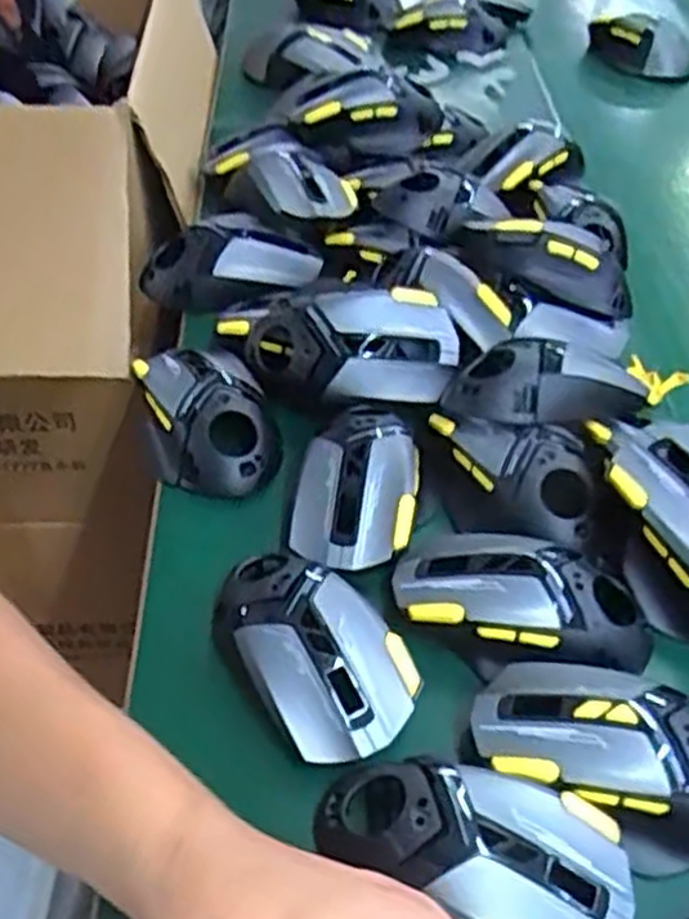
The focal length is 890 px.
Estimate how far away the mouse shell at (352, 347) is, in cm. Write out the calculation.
Edge pixels: (244, 350), (461, 346)
Actual size ~ 12.1 cm
Size in the image = sqrt((461 - 244)**2 + (350 - 346)**2) = 217 px
Distance from the camera = focal length * actual size / size in the image = 890 * 12.1 / 217 = 49.6 cm
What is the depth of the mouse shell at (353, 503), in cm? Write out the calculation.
Edge pixels: (352, 410), (352, 575)
Actual size ~ 8.4 cm
Size in the image = 575 - 410 = 165 px
Distance from the camera = focal length * actual size / size in the image = 890 * 8.4 / 165 = 45.3 cm
